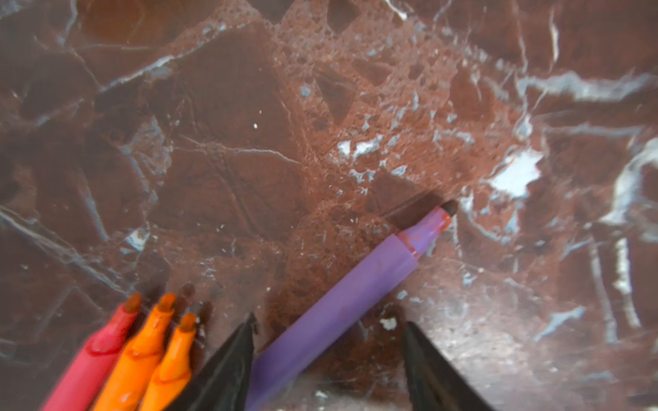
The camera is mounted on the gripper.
If the robot finishes with the pink pen at pixel x=78, y=386 and moves on to the purple pen at pixel x=387, y=266, is its sideways motion in the image to the right or left?

right

Suppose the purple pen at pixel x=387, y=266 and the pink pen at pixel x=78, y=386 swapped spots. In the image, which side of the pink pen at pixel x=78, y=386 would the purple pen at pixel x=387, y=266 then be on: right or left?

left

